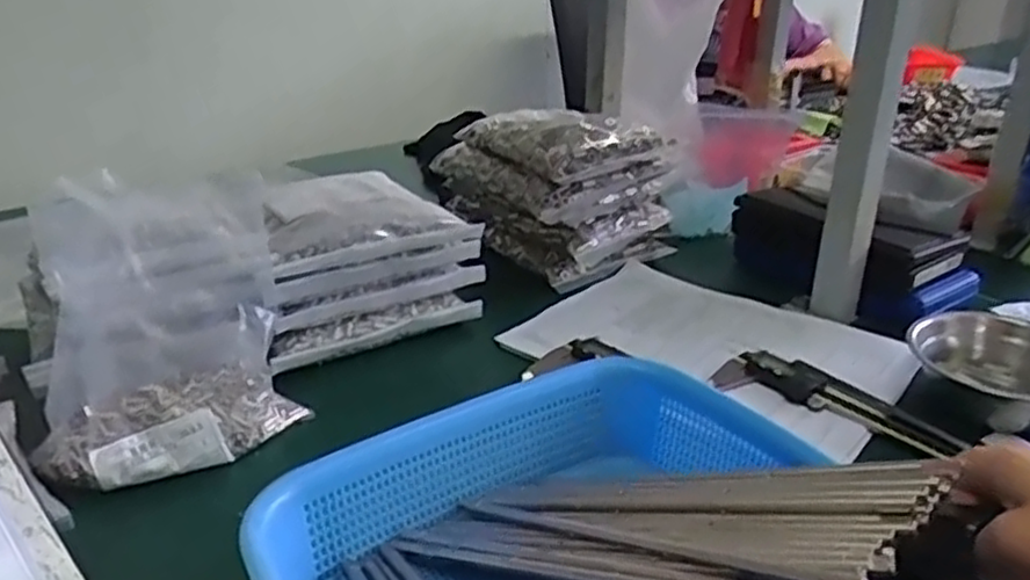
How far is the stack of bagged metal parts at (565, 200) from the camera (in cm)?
89.4
